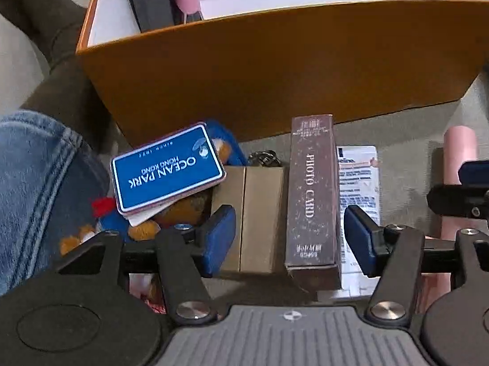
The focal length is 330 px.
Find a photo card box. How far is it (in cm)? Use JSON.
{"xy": [312, 192], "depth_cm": 15.8}
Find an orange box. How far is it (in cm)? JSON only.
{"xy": [299, 68], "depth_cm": 20.3}
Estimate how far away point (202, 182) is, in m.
0.17
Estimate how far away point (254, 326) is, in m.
0.06
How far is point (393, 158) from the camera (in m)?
0.26
